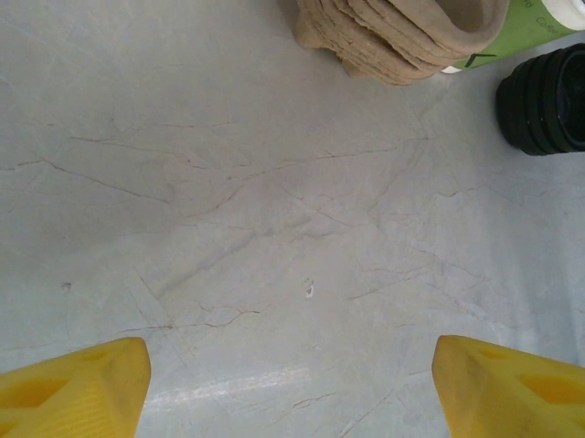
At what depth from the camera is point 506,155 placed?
0.34 meters

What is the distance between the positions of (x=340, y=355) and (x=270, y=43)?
0.21m

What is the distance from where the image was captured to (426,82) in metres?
0.29

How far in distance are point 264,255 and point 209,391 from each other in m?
0.08

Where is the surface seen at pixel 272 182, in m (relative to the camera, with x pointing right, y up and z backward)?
(-0.009, 0.023, -0.224)

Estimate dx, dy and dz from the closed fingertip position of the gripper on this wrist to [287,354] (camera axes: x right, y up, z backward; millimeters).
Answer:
(-1, -49, -131)

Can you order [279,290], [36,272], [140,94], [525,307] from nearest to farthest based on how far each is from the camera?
[36,272], [140,94], [279,290], [525,307]

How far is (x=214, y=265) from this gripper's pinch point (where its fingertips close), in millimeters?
120

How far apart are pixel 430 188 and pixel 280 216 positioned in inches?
5.51

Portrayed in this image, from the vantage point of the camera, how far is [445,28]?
0.17 m

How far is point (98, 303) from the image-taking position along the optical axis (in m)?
0.18

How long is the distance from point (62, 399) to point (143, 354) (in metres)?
0.03

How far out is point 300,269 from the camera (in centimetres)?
23.1

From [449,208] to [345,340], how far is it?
0.475 ft

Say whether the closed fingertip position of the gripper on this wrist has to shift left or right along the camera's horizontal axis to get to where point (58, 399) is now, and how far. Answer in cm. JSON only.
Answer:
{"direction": "left", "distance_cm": 4.1}

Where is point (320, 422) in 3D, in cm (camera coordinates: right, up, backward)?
(2.2, -13.3, -23.3)

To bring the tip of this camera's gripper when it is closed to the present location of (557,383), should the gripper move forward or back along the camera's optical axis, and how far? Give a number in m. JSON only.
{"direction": "back", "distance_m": 0.023}

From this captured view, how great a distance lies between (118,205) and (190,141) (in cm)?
5.2

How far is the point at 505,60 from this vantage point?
0.35 metres

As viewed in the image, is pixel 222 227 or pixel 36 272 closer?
pixel 36 272

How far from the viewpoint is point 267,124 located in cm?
22.4

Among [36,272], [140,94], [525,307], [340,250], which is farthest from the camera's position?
[525,307]

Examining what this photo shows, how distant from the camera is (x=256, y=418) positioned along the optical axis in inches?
8.36

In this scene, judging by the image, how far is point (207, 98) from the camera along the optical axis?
0.21 metres

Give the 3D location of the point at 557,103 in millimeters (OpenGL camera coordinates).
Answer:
(218, 94, -287)

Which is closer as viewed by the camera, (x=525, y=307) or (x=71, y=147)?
(x=71, y=147)

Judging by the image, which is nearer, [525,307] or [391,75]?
[391,75]
